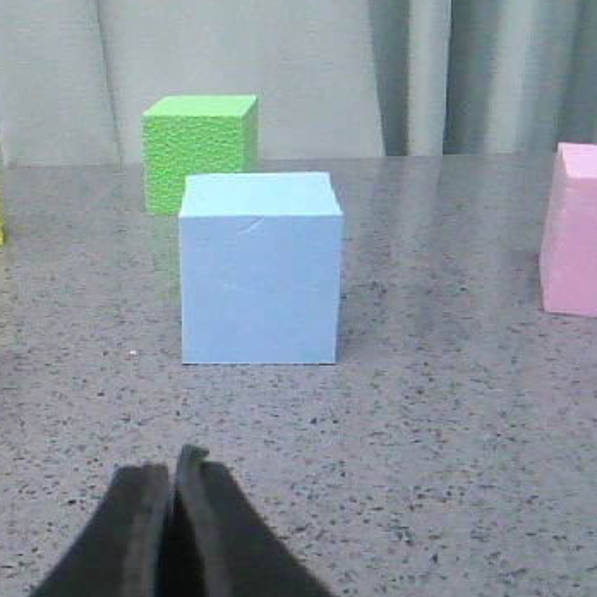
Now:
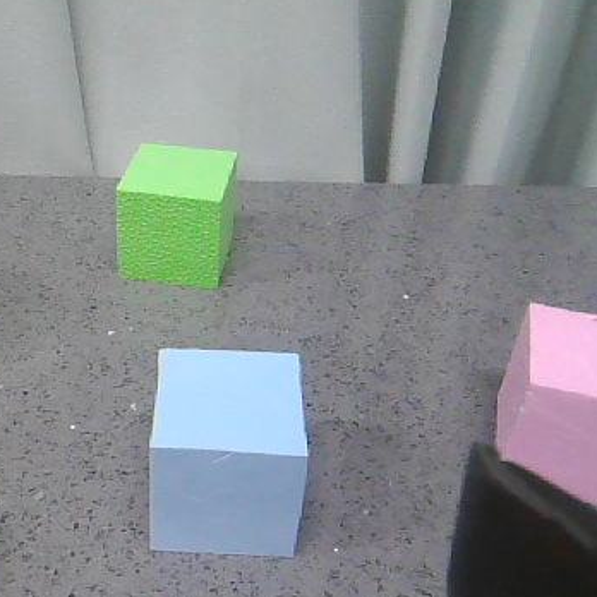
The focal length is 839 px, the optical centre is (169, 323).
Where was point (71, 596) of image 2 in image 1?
[100, 394]
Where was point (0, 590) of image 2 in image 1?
[27, 393]
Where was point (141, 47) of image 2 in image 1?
[163, 34]
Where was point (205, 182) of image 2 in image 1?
[227, 107]
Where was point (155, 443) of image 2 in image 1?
[184, 215]
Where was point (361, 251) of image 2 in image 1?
[386, 192]
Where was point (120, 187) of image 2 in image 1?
[146, 113]
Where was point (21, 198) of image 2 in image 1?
[51, 176]
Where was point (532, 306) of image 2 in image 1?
[562, 144]
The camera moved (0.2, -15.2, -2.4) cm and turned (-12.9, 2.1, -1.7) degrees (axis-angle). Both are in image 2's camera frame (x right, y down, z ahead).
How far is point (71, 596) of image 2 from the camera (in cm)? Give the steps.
Same point in image 1: (100, 394)
Lens distortion: small
Without the rotation = (100, 394) rotated by (12.9, -2.1, 1.7) degrees = (69, 201)
Shift in y = 201 - 596 = -395 px
Pixels from centre = 201 - 323 = -122 px
Depth = (focal length * move down - pixels from centre * move ahead) / shift = (839 * (-15.2) - (-122) * (-2.4)) / (-395) = (-12752.8 - 292.8) / (-395) = -13045.6 / (-395) = 33.0 cm
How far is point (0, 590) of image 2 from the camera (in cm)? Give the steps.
Same point in image 1: (27, 393)
Lens distortion: small
Without the rotation = (27, 393) rotated by (12.9, -2.1, 1.7) degrees = (-5, 198)
Shift in y = 198 - 590 = -392 px
Pixels from centre = 198 - 323 = -125 px
Depth = (focal length * move down - pixels from centre * move ahead) / shift = (839 * (-15.2) - (-125) * (-2.4)) / (-392) = (-12752.8 - 300) / (-392) = -13052.8 / (-392) = 33.3 cm
